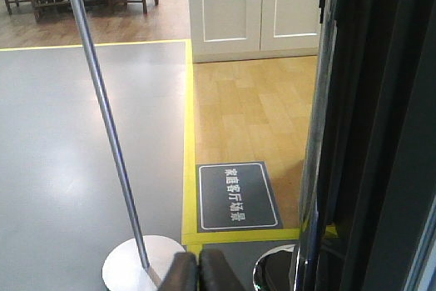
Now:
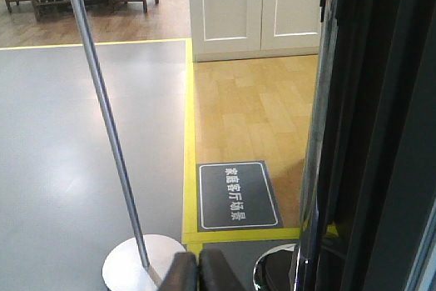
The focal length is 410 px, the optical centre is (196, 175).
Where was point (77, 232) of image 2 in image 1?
[77, 232]
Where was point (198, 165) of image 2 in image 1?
[198, 166]
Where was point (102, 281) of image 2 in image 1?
[102, 282]
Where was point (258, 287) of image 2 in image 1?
[258, 287]
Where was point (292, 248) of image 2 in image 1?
[291, 249]
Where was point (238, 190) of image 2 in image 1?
[238, 191]
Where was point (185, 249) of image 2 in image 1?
[184, 250]
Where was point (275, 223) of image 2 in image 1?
[275, 223]
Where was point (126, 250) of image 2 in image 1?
[125, 251]
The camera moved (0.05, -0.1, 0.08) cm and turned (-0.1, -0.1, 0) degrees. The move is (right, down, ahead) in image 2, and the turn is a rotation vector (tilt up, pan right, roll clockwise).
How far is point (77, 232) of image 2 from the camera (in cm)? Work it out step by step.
Same point in image 1: (77, 232)
Lens distortion: small
Corrected for the turn = (77, 232) rotated by (0.1, 0.1, 0) degrees = (78, 231)
Shift in x = 78 - 77 = 1 px, too small to triangulate
Estimated depth ≈ 148.2 cm
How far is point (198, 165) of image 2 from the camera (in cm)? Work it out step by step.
Same point in image 1: (198, 166)
Lens distortion: small
Corrected for the turn = (198, 166) rotated by (0.1, 0.1, 0) degrees = (199, 165)
Shift in x = 199 - 198 = 1 px, too small to triangulate
Estimated depth ≈ 180.6 cm
